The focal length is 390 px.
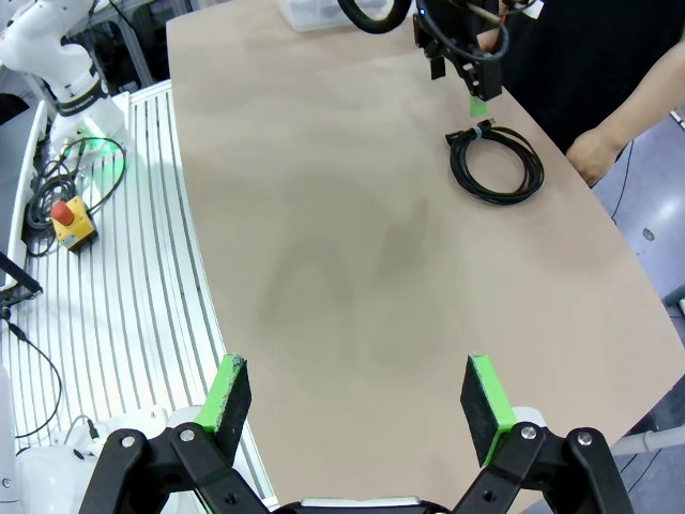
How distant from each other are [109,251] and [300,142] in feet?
1.400

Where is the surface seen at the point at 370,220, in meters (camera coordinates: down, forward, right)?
(-0.060, 0.504, 0.035)

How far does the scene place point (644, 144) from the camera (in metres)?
1.904

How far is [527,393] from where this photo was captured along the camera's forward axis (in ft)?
1.311

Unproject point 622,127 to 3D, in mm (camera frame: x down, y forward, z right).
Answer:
(-234, 504, 472)

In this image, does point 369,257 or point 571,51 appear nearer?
point 369,257

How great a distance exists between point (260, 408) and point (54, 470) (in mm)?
241

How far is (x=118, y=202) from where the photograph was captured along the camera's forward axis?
2.299 feet

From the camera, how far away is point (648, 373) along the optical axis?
15.76 inches

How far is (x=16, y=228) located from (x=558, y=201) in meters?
1.030

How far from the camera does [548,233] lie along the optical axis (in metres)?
0.497

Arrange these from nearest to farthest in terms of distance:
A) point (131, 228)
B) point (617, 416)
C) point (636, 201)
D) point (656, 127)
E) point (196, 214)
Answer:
point (617, 416) < point (196, 214) < point (131, 228) < point (636, 201) < point (656, 127)

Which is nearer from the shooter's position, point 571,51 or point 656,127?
point 571,51

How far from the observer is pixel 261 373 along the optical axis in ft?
1.352

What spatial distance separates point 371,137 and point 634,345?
1.632 ft

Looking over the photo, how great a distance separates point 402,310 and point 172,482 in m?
0.378

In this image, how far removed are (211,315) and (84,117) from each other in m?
0.569

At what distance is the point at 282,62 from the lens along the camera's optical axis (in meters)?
0.670

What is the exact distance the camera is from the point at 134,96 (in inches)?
34.24

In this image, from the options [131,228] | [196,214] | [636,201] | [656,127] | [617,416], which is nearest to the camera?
[617,416]

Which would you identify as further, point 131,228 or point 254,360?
point 131,228

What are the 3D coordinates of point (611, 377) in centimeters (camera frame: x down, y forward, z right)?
(14.5, 40.2, 34.8)

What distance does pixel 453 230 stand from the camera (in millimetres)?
496
